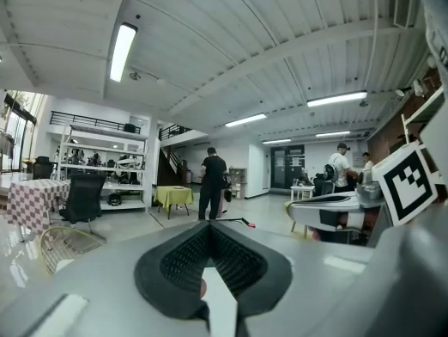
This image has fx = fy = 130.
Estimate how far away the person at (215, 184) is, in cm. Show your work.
Real span ≈ 49.1 cm
Opposite edges: (202, 183), (225, 185)
Apparent span = sqrt((225 - 202)^2 + (185 - 183)^2) = 23 px
Depth = focal length * real span / apparent span = 130 * 49.1 / 23 = 277.5 cm
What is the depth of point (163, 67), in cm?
201.5
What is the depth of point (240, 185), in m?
5.382
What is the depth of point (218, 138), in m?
6.322
